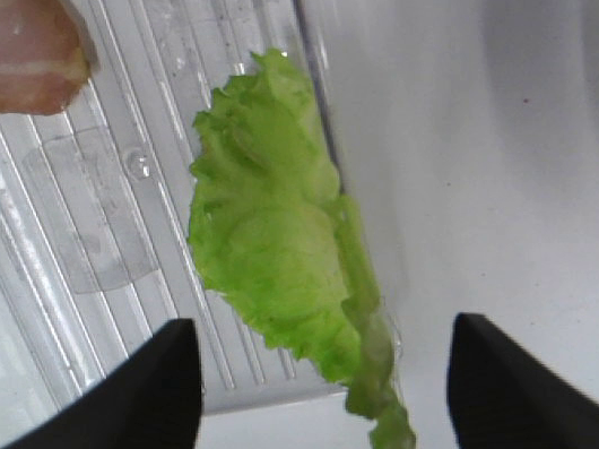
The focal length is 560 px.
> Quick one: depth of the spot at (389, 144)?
0.167 metres.
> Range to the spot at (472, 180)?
0.168 metres.
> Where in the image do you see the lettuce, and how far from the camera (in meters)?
(269, 247), 0.170 metres
